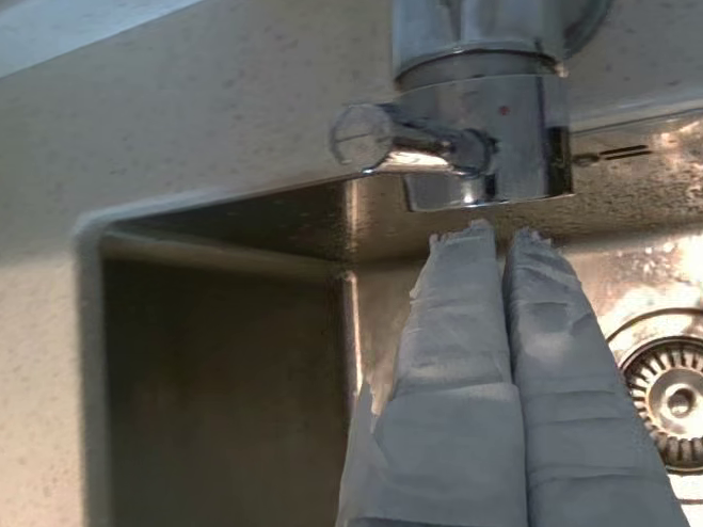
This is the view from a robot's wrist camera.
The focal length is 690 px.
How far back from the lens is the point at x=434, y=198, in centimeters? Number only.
18.8
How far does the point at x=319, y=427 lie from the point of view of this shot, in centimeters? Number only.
51.9
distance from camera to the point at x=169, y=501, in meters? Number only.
0.409
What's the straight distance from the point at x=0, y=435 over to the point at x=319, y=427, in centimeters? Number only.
21.0
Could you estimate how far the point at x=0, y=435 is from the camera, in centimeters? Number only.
40.3
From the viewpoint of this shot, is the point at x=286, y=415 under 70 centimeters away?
Yep.
